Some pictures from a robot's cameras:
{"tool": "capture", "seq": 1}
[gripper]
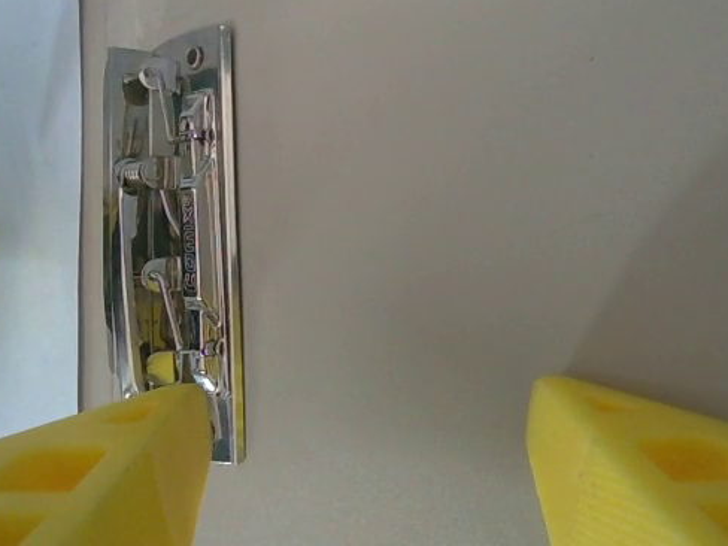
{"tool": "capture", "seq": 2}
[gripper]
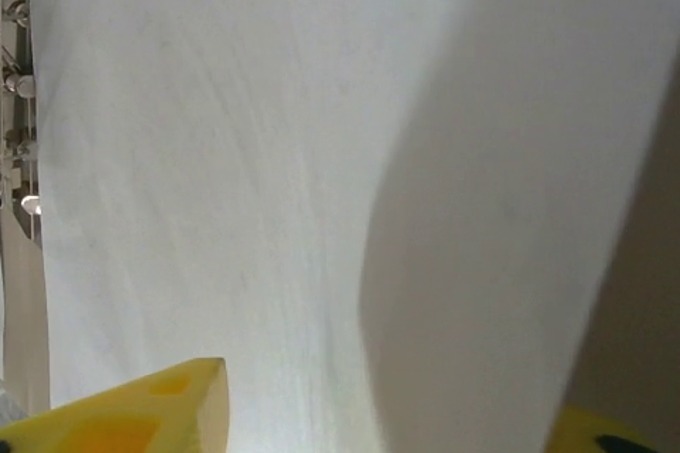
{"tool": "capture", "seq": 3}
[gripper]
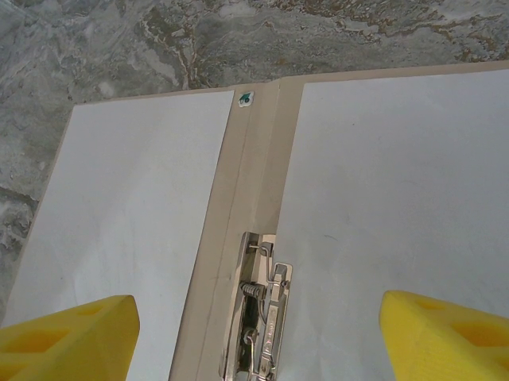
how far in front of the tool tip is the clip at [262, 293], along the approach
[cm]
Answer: ~6.9 cm
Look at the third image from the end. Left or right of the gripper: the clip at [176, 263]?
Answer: Left
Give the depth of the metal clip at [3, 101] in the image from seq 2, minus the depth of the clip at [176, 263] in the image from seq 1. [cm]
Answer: 6.5 cm
